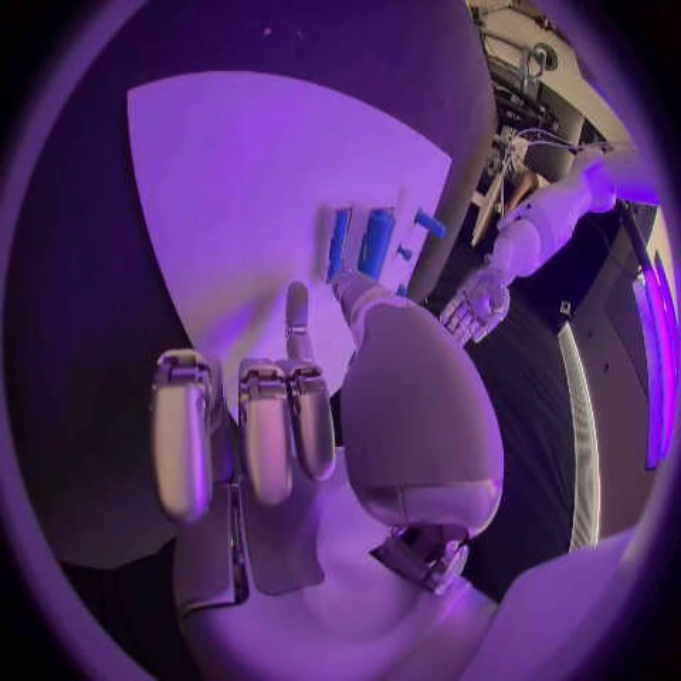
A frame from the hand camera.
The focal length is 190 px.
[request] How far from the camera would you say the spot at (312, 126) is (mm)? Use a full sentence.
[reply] Seen from the camera, the spot at (312, 126) lies at a depth of 91 mm.
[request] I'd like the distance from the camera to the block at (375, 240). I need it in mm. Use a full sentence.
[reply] The distance between the lens and the block at (375, 240) is 159 mm.
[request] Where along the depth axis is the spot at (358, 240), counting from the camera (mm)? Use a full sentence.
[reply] From the viewpoint of this photo, the spot at (358, 240) is 162 mm away.
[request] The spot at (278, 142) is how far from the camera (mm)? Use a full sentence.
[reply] Along the camera's viewing axis, the spot at (278, 142) is 84 mm out.
